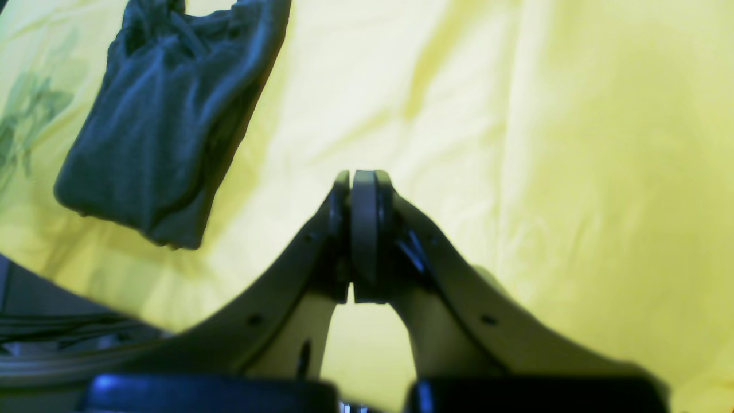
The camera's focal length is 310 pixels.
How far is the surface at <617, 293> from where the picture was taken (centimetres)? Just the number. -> 19.2
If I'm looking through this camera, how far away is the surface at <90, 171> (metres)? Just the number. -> 0.317
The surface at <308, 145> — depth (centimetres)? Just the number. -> 27.7
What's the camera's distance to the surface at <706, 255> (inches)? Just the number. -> 7.2
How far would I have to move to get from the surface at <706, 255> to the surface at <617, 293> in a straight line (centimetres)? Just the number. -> 5.5
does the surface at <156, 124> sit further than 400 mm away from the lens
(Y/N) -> N
